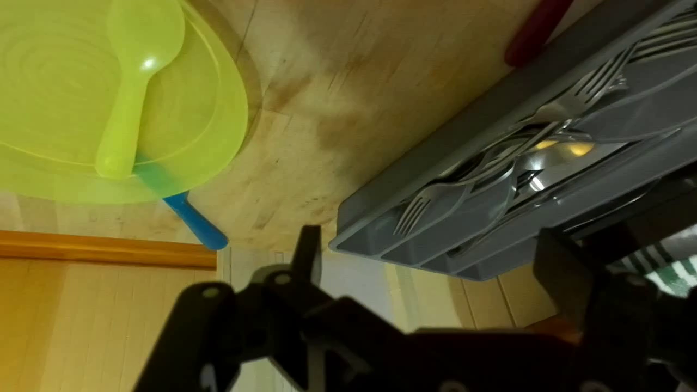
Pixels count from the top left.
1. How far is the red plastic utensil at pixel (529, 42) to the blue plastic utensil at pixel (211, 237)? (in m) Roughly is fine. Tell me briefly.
Roughly 0.32 meters in a straight line.
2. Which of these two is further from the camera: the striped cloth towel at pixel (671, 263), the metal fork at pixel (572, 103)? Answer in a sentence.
The striped cloth towel is farther.
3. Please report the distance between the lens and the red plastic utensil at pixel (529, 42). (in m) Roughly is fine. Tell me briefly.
Roughly 0.25 meters.
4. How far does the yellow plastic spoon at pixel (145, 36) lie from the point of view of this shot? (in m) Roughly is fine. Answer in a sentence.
That's 0.20 meters.
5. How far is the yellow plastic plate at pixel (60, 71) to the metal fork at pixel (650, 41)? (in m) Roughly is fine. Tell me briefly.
Around 0.33 meters.
